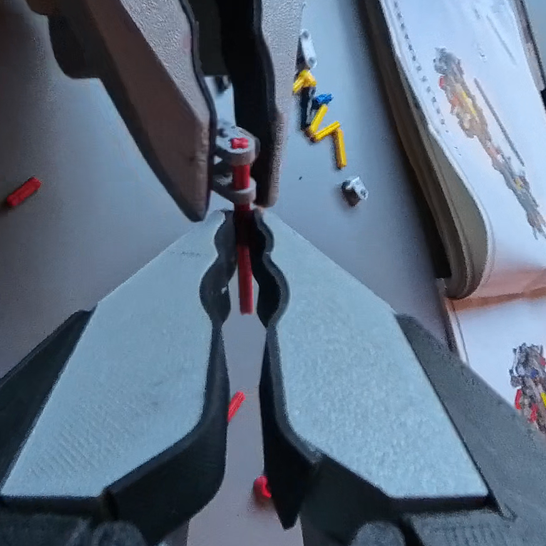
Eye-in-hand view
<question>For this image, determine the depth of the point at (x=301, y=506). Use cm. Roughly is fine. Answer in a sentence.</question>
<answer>The point at (x=301, y=506) lies at roughly 7 cm from the camera.</answer>
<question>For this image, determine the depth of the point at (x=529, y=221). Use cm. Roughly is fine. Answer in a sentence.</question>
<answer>The point at (x=529, y=221) lies at roughly 36 cm from the camera.</answer>
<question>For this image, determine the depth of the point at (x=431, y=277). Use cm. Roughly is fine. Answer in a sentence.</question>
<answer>The point at (x=431, y=277) lies at roughly 32 cm from the camera.</answer>
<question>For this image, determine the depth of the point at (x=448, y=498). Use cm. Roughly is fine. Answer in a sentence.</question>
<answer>The point at (x=448, y=498) lies at roughly 7 cm from the camera.</answer>
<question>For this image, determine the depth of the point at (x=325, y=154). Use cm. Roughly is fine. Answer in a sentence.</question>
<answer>The point at (x=325, y=154) lies at roughly 29 cm from the camera.</answer>
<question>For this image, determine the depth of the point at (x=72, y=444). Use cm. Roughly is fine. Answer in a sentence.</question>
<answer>The point at (x=72, y=444) lies at roughly 7 cm from the camera.</answer>
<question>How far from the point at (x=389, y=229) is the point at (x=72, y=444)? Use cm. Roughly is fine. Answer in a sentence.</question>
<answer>As the crow flies, the point at (x=72, y=444) to the point at (x=389, y=229) is 26 cm.</answer>
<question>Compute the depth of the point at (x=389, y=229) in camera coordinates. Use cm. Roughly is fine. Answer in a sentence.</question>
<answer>From the viewpoint of this photo, the point at (x=389, y=229) is 31 cm away.</answer>
